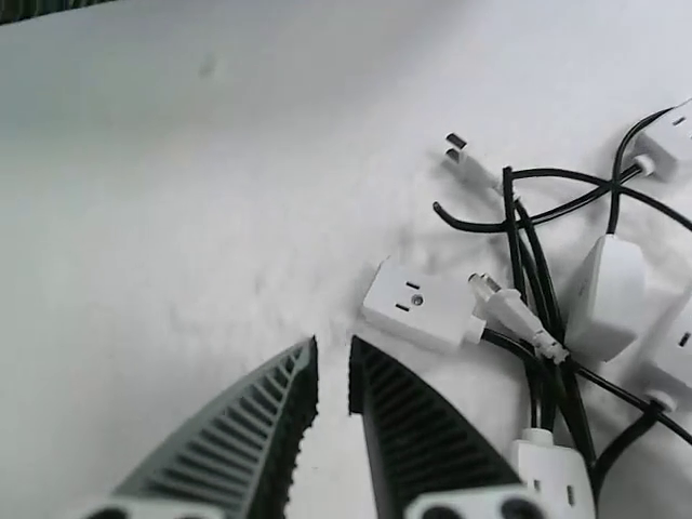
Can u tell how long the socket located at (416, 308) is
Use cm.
Approximately 5.6 centimetres.
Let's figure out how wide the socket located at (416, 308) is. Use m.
0.033 metres wide.
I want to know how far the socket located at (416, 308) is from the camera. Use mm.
Roughly 228 millimetres.
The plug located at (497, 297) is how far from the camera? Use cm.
Roughly 22.2 centimetres from the viewpoint.
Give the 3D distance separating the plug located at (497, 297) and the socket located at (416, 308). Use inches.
About 1.5 inches.
